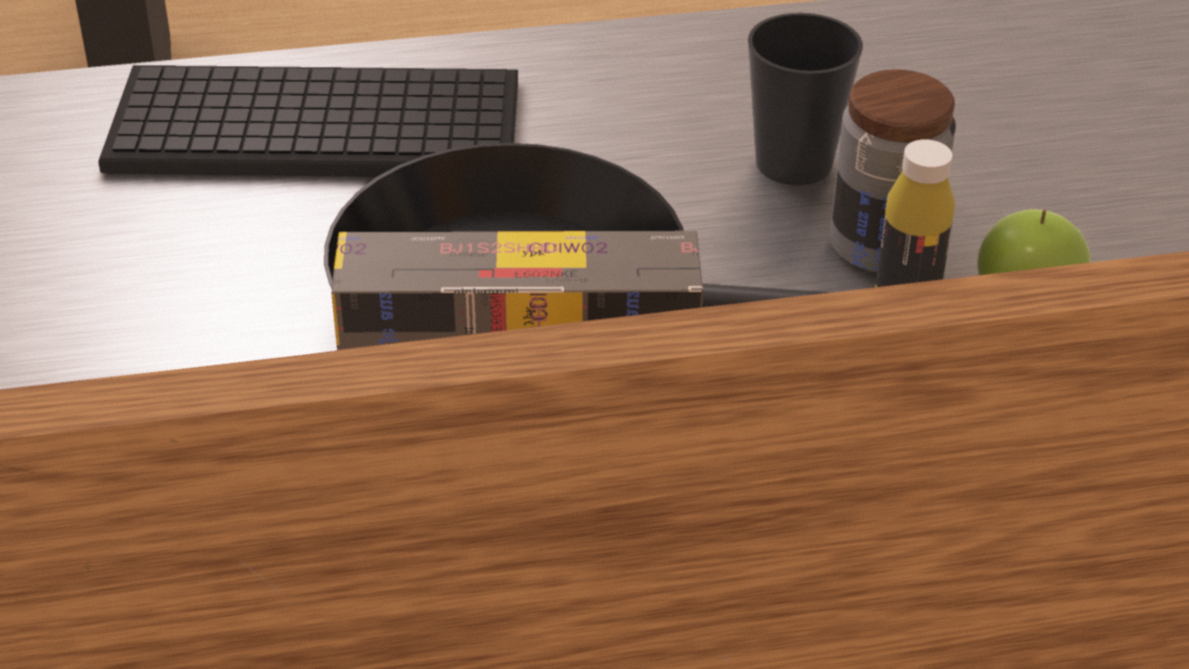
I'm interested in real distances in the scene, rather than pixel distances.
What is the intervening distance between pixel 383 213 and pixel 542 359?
804 millimetres

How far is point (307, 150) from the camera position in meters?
1.378

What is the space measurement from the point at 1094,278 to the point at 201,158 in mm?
941

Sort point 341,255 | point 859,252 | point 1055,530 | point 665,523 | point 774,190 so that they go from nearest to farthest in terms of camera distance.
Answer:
point 665,523 < point 1055,530 < point 341,255 < point 859,252 < point 774,190

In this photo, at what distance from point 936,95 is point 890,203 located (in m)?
0.086

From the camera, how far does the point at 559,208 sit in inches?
52.69

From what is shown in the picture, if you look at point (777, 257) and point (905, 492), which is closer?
point (905, 492)

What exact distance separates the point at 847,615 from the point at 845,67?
2.511 ft

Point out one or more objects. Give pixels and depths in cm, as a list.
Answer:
- keyboard (302, 118): 141.0 cm
- bottle (918, 217): 120.5 cm

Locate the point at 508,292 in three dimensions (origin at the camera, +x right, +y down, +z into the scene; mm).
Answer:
(-47, -23, 1027)

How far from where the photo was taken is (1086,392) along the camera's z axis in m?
0.557

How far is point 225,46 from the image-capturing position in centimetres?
329.8

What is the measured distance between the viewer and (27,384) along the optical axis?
3.956 feet

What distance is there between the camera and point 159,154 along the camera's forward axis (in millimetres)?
1377

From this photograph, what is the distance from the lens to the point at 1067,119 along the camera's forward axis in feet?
4.752

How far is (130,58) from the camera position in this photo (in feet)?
9.179

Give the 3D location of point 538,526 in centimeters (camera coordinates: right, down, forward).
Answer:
(-1.6, 5.6, 54.9)

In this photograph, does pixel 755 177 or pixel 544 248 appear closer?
pixel 544 248
